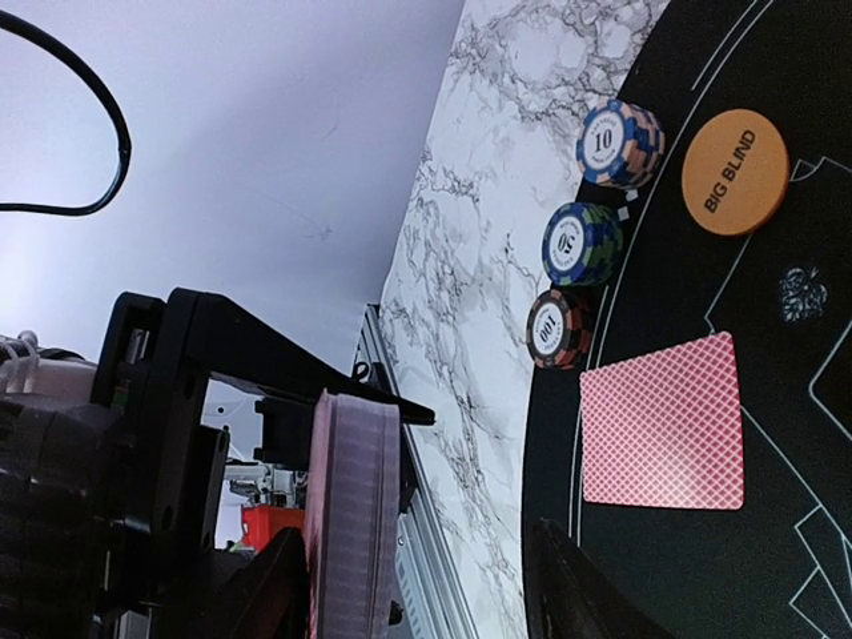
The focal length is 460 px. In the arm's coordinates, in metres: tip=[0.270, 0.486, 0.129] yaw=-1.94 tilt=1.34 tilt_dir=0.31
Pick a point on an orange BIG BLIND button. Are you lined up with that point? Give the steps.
Orange BIG BLIND button: at (738, 160)
Spot straight below the gripper: (420, 548)
Offset right in the picture ~ 0.048 m
Offset up in the picture ~ 0.113 m
Picture right, in the arm's axes = (cos(yaw), sin(yaw)) = (cos(-1.94), sin(-1.94)) = (-0.361, -0.933)
Picture up, in the arm's axes = (-sin(yaw), cos(yaw)) = (0.933, -0.361)
Move = offset right * picture right + offset up * picture up = 0.048 * (-0.361, -0.933) + 0.113 * (0.933, -0.361) = (0.088, -0.086) m
Target = tip + move = (0.270, 0.486) + (0.088, -0.086) = (0.358, 0.400) m
Length of the move = sqrt(0.088**2 + (-0.086)**2) = 0.123 m
Lined up (within 0.02 m)? 0.123 >= 0.02, so no
